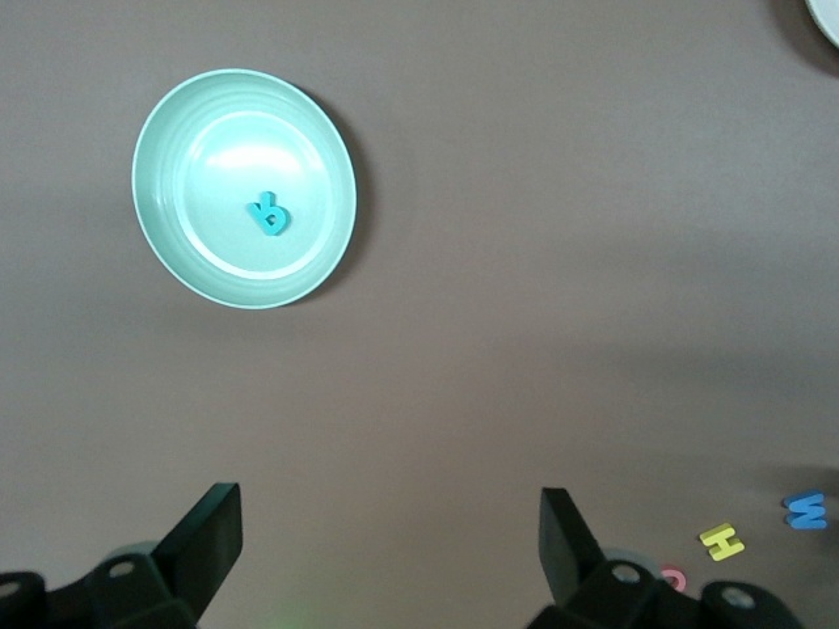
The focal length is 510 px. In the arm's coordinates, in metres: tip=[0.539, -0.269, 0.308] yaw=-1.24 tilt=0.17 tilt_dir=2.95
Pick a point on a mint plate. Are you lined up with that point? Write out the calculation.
Mint plate: at (164, 172)
Where the gripper would land: (440, 309)
Offset right in the image ≈ -0.241 m
Offset up in the image ≈ 0.127 m
Image right, in the arm's axes = (cos(yaw), sin(yaw)) = (cos(-1.24), sin(-1.24)) = (0.325, -0.946)
Image up, in the arm's axes = (-sin(yaw), cos(yaw)) = (0.946, 0.325)
Move = offset right · image right + offset up · image up = -0.241 · (0.325, -0.946) + 0.127 · (0.946, 0.325) = (0.042, 0.269) m
New position = tip + move = (0.539, -0.269) + (0.042, 0.269) = (0.581, 0.000) m
Distance to move = √(0.042² + 0.269²) = 0.272 m
Lined up (within 0.02 m)? 0.272 ≥ 0.02, so no
